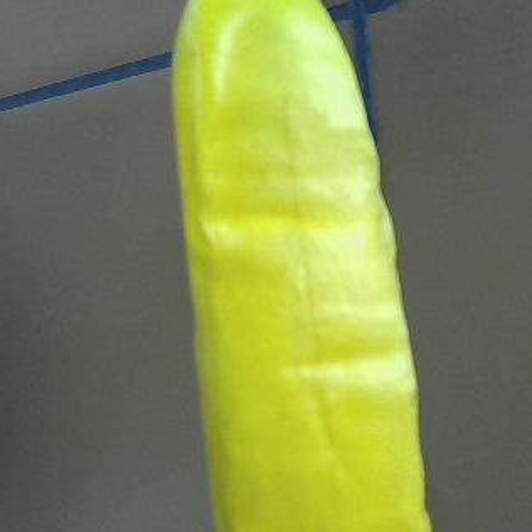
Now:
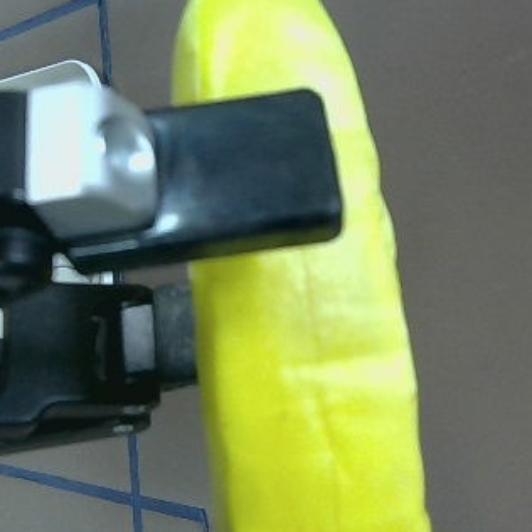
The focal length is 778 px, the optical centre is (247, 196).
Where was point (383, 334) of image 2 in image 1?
moved
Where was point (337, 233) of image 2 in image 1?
moved
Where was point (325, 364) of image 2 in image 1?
moved
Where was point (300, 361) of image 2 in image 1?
moved
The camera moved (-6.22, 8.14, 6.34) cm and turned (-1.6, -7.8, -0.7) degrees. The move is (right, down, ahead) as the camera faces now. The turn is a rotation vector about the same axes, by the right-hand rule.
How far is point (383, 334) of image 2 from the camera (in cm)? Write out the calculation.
In image 1: it moved, so can't triangulate
Estimated depth ≈ 12.3 cm
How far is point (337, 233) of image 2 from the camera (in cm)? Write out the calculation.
In image 1: it moved, so can't triangulate
Estimated depth ≈ 9.8 cm
